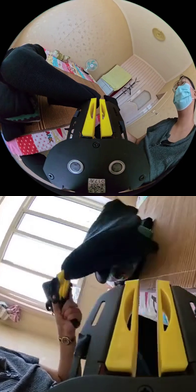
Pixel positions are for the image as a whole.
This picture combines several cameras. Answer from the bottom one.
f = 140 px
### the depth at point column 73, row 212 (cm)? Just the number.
202.2

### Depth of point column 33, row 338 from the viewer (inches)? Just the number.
64.8

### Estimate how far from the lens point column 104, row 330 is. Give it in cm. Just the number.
8.0

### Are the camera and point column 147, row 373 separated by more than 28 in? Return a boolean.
false

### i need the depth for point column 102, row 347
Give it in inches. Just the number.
2.8

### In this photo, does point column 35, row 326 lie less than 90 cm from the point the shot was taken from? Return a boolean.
false

